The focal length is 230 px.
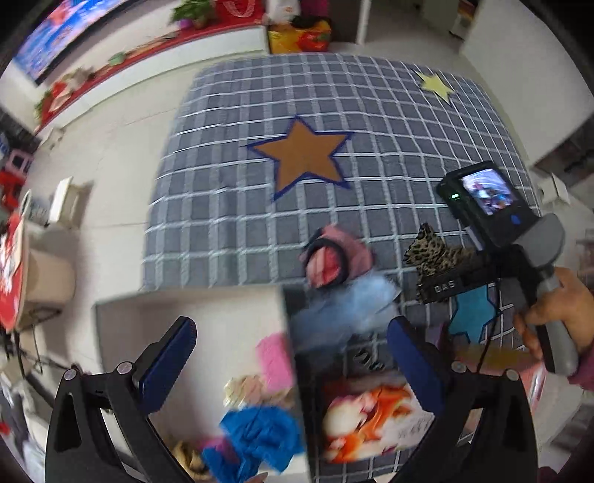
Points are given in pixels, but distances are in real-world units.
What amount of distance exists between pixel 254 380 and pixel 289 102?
400 mm

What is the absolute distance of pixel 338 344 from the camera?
21.8cm

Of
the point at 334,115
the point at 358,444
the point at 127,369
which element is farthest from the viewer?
the point at 334,115

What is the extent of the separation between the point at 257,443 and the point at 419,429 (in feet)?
0.562

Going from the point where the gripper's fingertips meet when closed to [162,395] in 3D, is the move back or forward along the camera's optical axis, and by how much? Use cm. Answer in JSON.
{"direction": "back", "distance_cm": 6.4}

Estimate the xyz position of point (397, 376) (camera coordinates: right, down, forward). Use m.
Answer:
(0.119, 0.137, 0.209)

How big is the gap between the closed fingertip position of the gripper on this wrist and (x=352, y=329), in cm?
11.9

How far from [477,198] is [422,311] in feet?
0.540

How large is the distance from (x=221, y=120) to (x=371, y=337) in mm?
382

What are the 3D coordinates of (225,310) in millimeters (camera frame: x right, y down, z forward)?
(-77, 67, 256)

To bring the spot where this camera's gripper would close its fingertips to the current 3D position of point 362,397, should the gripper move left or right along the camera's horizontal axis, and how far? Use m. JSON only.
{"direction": "right", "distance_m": 0.068}

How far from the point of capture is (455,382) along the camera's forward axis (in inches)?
2.14

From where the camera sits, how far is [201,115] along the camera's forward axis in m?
0.313

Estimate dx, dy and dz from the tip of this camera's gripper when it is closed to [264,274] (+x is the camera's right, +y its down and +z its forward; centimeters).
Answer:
(-3.1, -1.1, 14.0)

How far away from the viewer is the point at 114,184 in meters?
0.514

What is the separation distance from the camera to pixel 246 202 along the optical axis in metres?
0.286

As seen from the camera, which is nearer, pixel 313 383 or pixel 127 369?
pixel 127 369

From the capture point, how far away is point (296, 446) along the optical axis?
0.152 meters

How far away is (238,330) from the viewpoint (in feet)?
0.826

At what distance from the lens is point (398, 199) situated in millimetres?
279

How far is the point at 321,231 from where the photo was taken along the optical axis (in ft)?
0.837

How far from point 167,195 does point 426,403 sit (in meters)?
0.348

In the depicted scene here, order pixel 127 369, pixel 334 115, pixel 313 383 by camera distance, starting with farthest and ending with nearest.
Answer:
pixel 334 115, pixel 313 383, pixel 127 369

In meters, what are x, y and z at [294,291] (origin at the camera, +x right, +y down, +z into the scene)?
(0.004, 0.044, 0.263)

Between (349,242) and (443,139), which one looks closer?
(349,242)

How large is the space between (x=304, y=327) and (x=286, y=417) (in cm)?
9.0

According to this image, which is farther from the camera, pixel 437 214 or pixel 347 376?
pixel 437 214
